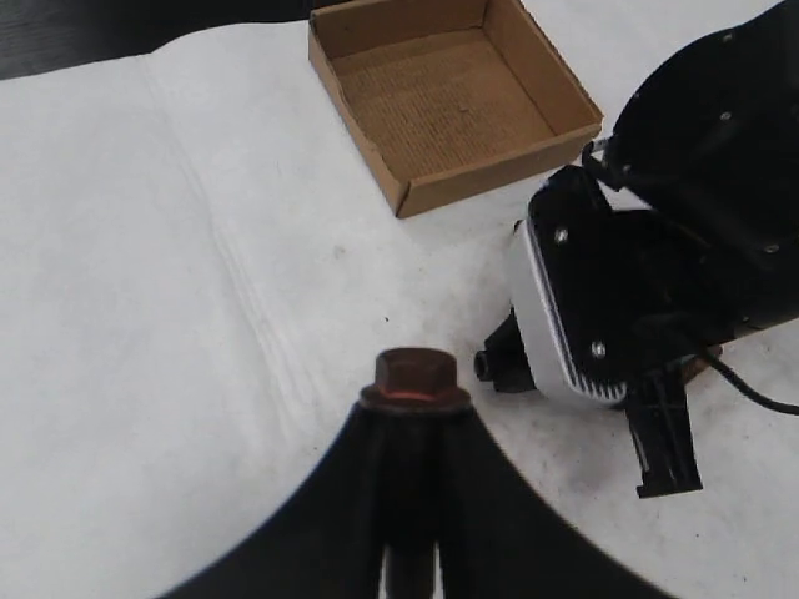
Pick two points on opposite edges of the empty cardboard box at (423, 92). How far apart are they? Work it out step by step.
Physical span ≈ 16.6 cm
Edges: (343, 120), (555, 48)
Span in the image = √((555 - 343)² + (120 - 48)²) = 224 px
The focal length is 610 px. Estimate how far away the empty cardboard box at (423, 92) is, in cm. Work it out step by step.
Depth = focal length × physical span / span in the image = 610 × 16.6 / 224 = 45.2 cm
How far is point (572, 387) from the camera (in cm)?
20.9
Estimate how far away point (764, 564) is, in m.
0.339
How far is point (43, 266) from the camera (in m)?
0.347
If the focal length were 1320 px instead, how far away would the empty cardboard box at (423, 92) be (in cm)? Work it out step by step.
Depth = focal length × physical span / span in the image = 1320 × 16.6 / 224 = 97.8 cm
